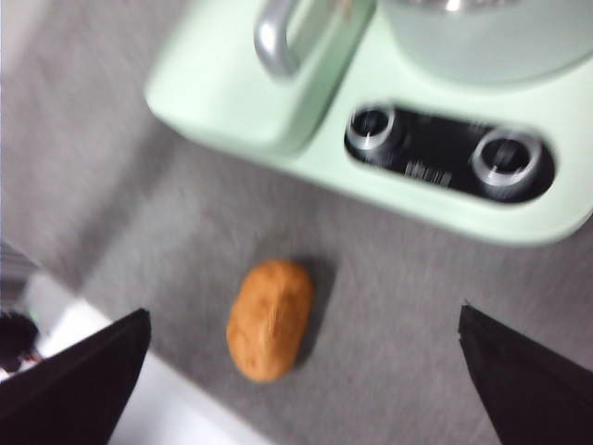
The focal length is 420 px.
depth of pixel (444, 188) (centimeters) = 25.9
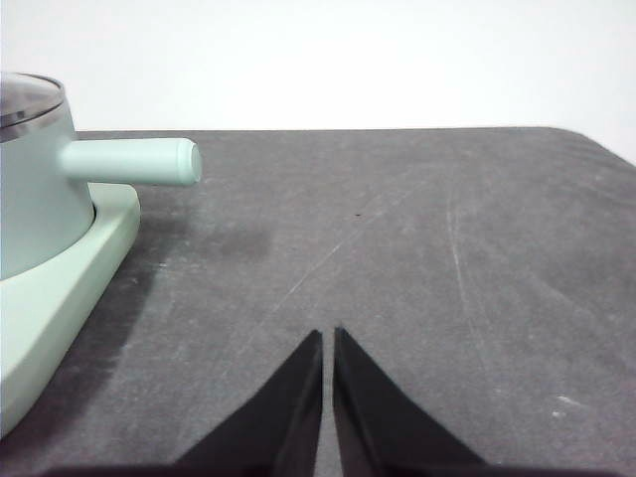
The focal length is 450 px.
depth of pixel (138, 68) (centimeters) = 65.4
